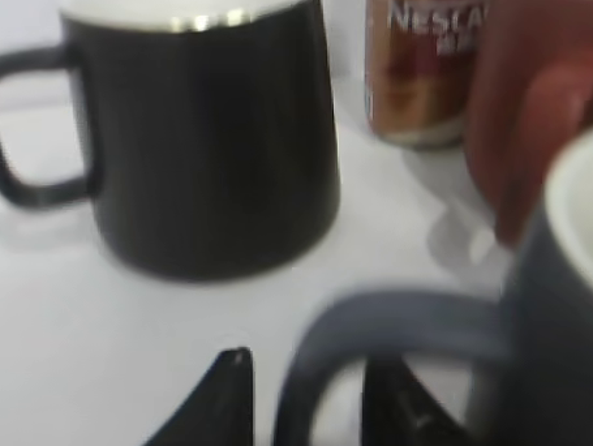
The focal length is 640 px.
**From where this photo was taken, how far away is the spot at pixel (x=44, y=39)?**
approximately 33.6 cm

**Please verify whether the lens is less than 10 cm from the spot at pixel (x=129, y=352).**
no

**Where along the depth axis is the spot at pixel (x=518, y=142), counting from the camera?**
approximately 18.2 cm

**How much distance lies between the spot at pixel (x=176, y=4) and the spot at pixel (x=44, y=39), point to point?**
approximately 13.7 cm

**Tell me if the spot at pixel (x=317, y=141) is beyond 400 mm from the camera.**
no

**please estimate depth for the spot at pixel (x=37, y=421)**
approximately 16.4 cm

